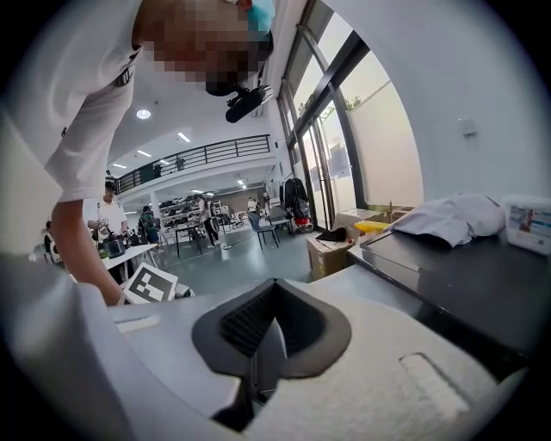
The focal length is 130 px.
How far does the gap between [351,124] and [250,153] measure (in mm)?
3922

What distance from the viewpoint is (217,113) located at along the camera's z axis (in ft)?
12.872

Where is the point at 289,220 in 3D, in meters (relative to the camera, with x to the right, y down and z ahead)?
(0.329, 0.085, 2.995)

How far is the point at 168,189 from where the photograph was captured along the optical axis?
4.425 meters

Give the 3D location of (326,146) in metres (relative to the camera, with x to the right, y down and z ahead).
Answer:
(0.871, -1.200, 1.974)

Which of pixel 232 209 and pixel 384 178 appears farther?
pixel 232 209

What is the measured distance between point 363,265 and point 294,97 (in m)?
3.894

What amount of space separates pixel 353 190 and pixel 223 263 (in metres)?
2.466

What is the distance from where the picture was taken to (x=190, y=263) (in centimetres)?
242.0

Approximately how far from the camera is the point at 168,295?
0.130 meters

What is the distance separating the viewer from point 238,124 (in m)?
4.270

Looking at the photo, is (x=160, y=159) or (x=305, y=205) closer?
(x=305, y=205)

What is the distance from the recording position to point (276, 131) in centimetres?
365.3

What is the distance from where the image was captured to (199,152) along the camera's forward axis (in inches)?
163.01

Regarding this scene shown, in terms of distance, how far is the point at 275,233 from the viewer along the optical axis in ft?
9.615

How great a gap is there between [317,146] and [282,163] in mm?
1714

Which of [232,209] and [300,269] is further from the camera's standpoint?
[232,209]
